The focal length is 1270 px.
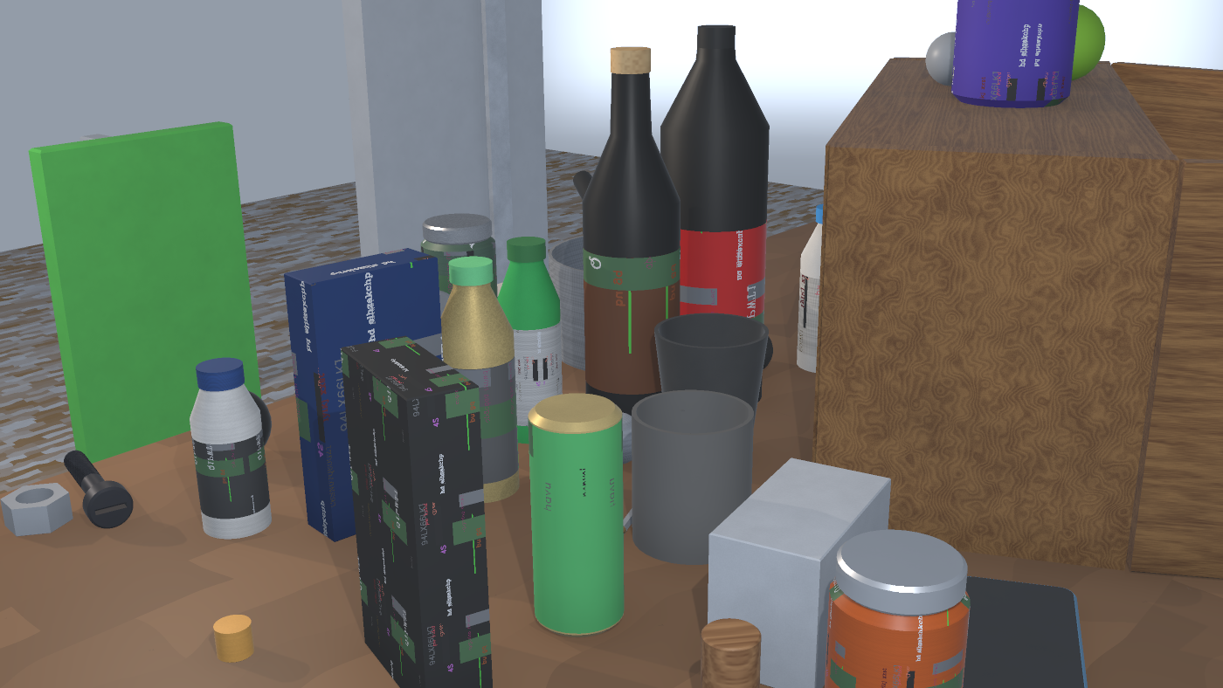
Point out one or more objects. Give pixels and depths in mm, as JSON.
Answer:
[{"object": "cap", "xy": [233, 638], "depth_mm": 711}, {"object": "box", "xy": [418, 514], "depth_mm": 621}]

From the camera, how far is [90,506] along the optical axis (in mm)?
861

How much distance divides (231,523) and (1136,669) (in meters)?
0.568

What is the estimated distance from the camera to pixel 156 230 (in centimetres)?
210.1

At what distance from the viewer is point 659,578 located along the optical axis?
80.1 centimetres

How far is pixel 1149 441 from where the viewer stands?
2.523ft

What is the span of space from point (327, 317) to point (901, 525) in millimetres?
396

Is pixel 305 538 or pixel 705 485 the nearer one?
pixel 705 485

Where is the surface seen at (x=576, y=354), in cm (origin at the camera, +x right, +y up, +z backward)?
(-3.2, -0.9, -116.7)

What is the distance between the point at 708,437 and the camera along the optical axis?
789 mm

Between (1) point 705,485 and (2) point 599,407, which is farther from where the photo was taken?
(1) point 705,485

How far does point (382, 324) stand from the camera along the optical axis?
0.835 meters

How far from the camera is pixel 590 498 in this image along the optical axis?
2.313 feet

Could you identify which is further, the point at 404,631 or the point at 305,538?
the point at 305,538

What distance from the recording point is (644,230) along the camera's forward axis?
0.954 metres

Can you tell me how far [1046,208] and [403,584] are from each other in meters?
0.427

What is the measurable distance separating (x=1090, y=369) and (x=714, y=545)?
26.9 centimetres

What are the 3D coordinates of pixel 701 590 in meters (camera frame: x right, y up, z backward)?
(0.055, -0.152, -0.786)
